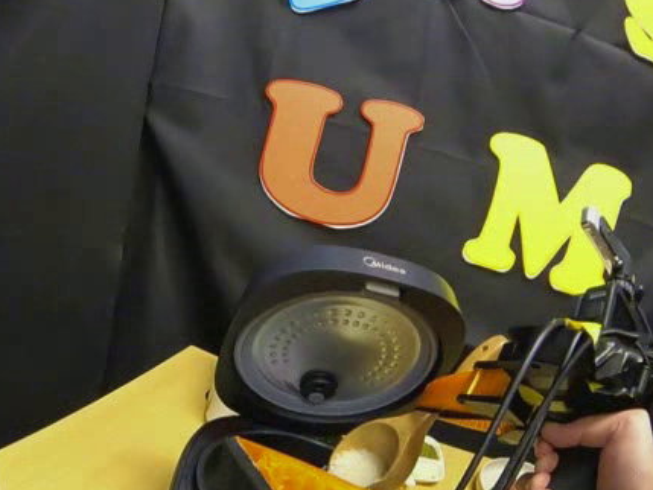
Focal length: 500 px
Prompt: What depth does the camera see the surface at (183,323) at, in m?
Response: 1.049

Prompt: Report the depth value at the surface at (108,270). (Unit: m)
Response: 0.991

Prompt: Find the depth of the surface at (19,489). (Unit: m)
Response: 0.391

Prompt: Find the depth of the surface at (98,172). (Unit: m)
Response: 0.891

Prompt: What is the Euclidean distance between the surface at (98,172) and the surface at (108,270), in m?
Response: 0.257

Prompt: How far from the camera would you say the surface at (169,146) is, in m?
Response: 0.980

